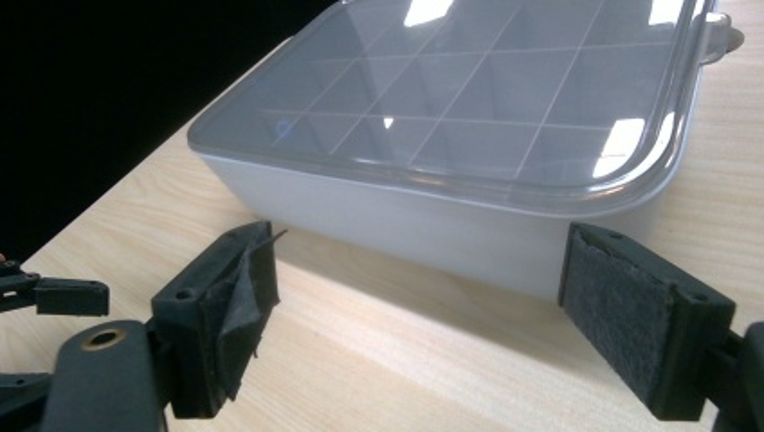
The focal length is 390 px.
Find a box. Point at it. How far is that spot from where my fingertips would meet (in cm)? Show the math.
Where the fingertips would meet: at (412, 238), depth ≈ 11.2 cm
Box: at (451, 117), depth ≈ 24.3 cm
Ahead = object depth - fingertip depth = 24.3 - 11.2 = 13.1 cm
Right of the fingertips ≈ 3.5 cm
Down from the fingertips ≈ -6.7 cm
Distance = √(ahead² + right² + down²) = √(13.1² + 3.5² + (-6.7)²) = 15.1 cm
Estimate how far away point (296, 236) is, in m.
0.31
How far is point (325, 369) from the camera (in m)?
0.23
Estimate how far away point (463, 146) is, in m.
0.22
